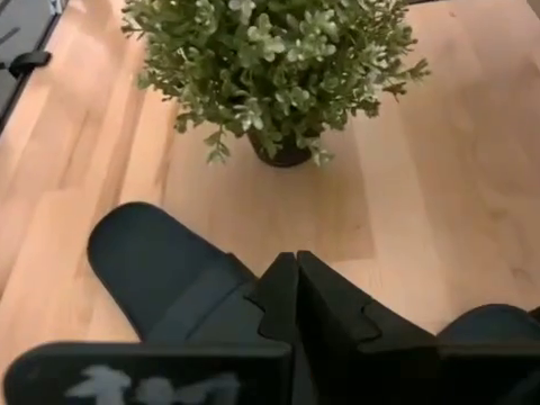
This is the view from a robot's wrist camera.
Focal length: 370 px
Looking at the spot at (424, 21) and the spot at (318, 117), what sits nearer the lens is the spot at (318, 117).
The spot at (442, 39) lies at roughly 425 millimeters from the camera.
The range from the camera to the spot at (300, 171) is 356 millimeters.
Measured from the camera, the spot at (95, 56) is 517 millimeters away.
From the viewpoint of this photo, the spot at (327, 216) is 327 millimeters away.
